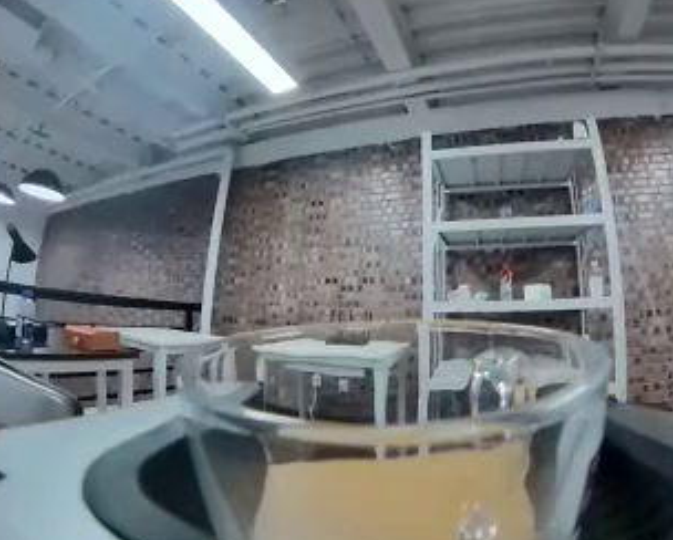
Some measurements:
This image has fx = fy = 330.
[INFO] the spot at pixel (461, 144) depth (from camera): 2.4 m
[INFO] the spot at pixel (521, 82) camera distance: 1.9 m
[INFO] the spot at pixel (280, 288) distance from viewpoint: 3.0 m
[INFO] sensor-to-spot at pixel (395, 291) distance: 2.5 m
